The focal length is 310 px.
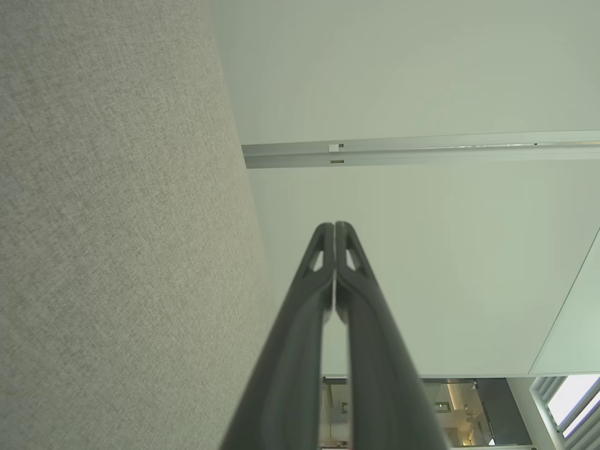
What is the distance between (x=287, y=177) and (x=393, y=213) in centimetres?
29.8

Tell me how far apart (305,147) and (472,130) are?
387mm

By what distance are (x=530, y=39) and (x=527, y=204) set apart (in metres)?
0.38

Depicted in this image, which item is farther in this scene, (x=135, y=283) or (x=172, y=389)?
(x=172, y=389)

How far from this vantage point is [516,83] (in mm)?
586

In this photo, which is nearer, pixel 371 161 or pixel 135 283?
pixel 135 283

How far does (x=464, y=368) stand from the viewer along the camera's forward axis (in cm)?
108.2

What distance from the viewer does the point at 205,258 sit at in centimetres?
30.5

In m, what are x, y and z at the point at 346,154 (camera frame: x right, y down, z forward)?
(0.115, -0.174, 0.728)

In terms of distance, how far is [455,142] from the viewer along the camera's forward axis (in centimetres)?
65.9

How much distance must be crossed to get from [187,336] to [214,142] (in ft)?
0.63

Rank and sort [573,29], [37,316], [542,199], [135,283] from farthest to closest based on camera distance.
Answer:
[542,199]
[573,29]
[135,283]
[37,316]

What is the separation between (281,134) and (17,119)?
0.63 m

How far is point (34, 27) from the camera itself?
0.14 m

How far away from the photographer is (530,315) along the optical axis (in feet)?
2.99

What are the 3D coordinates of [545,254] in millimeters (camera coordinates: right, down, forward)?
(681, 83, 779)

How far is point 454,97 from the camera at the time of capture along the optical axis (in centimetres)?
61.8

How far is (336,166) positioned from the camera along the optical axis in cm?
75.7

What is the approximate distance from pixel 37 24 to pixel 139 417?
241 mm

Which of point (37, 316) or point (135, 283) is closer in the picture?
point (37, 316)

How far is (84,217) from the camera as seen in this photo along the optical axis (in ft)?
0.57

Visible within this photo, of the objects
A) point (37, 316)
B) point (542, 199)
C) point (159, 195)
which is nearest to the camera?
point (37, 316)

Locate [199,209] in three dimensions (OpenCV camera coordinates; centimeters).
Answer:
(-9.4, -1.5, 29.4)
